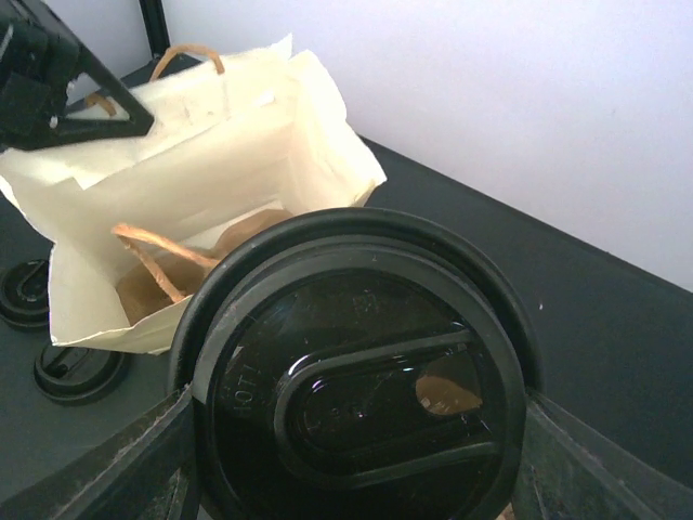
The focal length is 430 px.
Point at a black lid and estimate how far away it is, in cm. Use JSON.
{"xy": [360, 390], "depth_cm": 9.4}
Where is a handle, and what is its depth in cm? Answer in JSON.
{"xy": [218, 60], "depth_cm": 27.9}
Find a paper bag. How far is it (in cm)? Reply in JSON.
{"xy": [246, 140], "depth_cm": 33.3}
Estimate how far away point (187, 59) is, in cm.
84.0
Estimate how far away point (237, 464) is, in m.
0.093
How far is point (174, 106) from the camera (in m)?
0.282
